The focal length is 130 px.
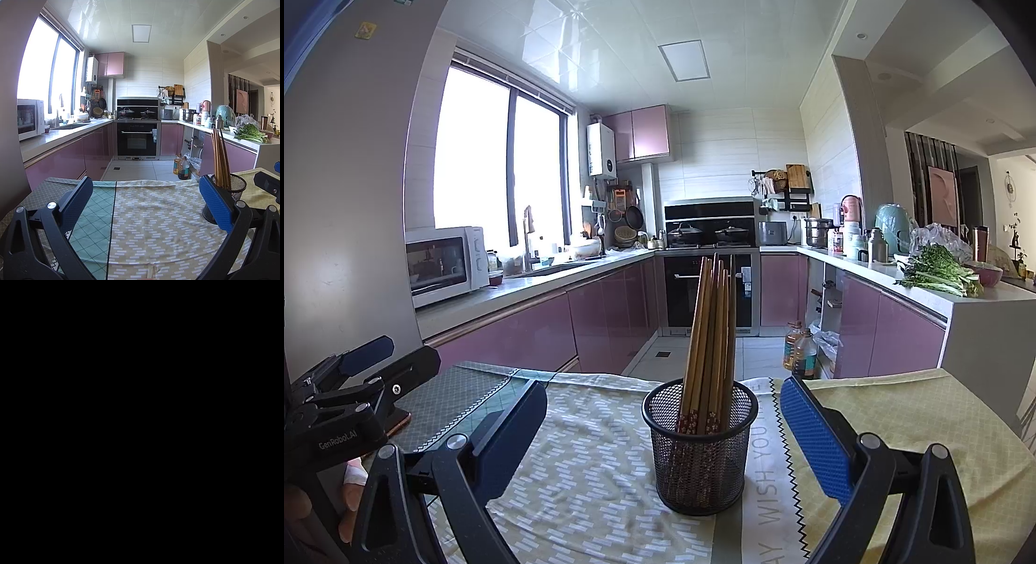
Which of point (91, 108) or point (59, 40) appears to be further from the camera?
point (91, 108)

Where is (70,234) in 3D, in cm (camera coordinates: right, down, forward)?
(-14.5, 19.2, 19.1)

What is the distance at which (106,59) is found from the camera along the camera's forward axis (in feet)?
7.95

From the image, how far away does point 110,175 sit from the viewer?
1955 mm

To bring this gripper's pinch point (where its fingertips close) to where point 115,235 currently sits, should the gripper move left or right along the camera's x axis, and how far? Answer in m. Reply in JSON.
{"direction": "left", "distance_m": 0.055}

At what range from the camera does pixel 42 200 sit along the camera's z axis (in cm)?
26.9

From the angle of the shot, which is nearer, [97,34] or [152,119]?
[97,34]

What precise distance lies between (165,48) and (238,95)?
7.881ft

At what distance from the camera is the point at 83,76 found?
2134 mm

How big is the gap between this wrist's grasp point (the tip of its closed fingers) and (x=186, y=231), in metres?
0.20

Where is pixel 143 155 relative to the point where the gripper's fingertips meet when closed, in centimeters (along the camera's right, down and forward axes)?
(6.3, 26.2, 245.1)

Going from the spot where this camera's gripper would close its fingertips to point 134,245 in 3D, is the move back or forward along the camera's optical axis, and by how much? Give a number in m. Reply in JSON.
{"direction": "forward", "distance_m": 0.056}

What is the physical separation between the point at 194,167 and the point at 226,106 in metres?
0.98

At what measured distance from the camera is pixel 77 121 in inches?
75.46

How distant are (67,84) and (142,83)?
1.62 metres

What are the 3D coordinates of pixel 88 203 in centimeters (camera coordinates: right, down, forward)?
(-13.6, 16.6, 30.2)

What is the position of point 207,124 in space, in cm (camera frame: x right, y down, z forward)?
(84.8, -19.2, 151.7)

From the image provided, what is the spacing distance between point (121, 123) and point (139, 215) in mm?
2246

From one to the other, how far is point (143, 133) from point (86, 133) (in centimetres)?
138.4

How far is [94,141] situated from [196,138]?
53.15 inches

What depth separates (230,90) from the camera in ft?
9.39

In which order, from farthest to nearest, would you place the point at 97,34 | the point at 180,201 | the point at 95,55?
the point at 95,55, the point at 97,34, the point at 180,201

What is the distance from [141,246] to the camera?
18.6 cm

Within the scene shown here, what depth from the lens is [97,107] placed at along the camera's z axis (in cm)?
271.0

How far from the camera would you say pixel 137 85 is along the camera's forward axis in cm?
281.7

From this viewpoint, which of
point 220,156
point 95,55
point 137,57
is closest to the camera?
point 220,156

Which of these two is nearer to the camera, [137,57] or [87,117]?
[87,117]
